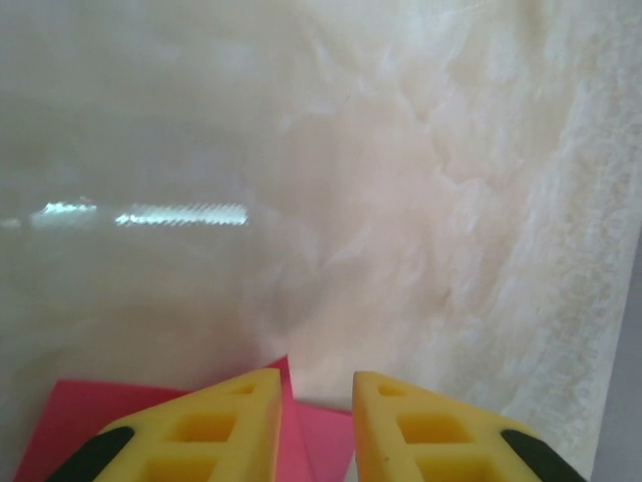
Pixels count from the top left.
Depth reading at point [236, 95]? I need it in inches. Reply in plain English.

The range from the camera to point [236, 95] is 3.4 inches.

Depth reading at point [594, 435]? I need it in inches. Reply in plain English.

The range from the camera to point [594, 435] is 17.0 inches.

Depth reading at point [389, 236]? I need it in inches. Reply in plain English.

The range from the camera to point [389, 236] is 5.1 inches.

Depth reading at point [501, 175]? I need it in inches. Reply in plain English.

The range from the camera to point [501, 175] is 6.9 inches.

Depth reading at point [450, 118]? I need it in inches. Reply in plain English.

The range from the camera to point [450, 118] is 5.6 inches.

